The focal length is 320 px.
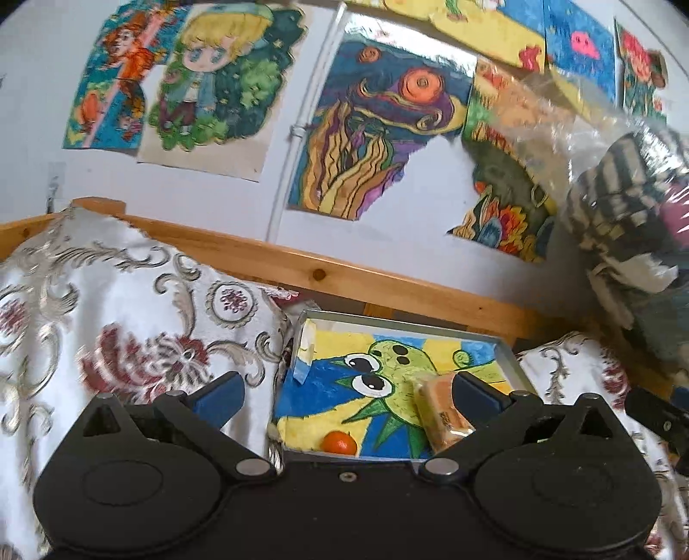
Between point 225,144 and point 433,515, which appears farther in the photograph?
point 225,144

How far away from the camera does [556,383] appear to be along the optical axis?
1.382ft

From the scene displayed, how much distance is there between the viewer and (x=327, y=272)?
495 millimetres

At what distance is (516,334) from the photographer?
549 millimetres

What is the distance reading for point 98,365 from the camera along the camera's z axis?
0.686 feet

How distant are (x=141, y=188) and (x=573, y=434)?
658 mm

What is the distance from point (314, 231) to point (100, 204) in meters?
0.403

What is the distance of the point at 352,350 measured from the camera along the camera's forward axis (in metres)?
0.474

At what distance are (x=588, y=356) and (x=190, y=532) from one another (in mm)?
582

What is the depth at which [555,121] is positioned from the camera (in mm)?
489

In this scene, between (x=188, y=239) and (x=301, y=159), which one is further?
(x=301, y=159)

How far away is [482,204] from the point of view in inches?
21.49

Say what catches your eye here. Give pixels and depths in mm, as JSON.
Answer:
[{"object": "tray", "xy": [508, 358], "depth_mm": 491}]

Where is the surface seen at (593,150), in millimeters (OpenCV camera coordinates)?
(486, -291, 449)

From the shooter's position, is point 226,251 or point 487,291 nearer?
point 226,251

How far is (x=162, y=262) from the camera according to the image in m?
0.323

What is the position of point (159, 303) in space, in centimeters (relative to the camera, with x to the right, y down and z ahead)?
(-19.7, 0.6, 29.5)

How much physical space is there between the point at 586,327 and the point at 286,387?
597 mm
